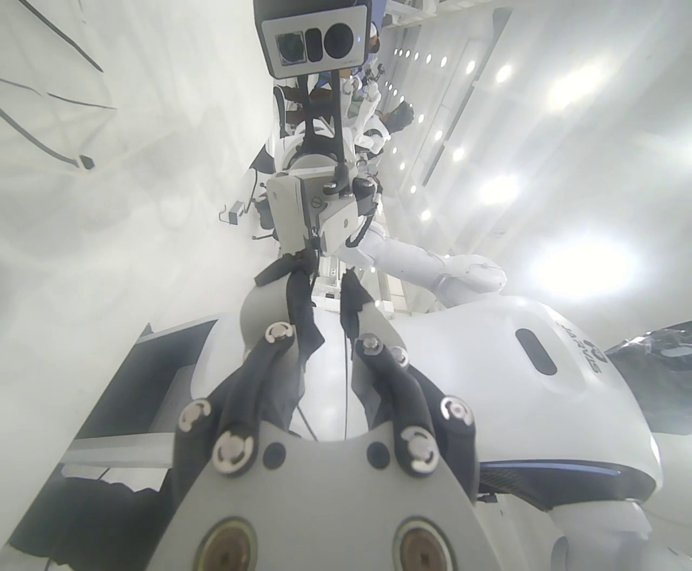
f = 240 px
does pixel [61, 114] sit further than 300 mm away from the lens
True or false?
False

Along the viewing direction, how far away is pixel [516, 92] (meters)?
4.037 m

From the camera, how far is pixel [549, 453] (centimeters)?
28.4 cm

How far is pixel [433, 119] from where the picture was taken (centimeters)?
551.1 cm

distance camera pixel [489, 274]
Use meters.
0.510 m

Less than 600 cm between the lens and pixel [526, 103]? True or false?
True

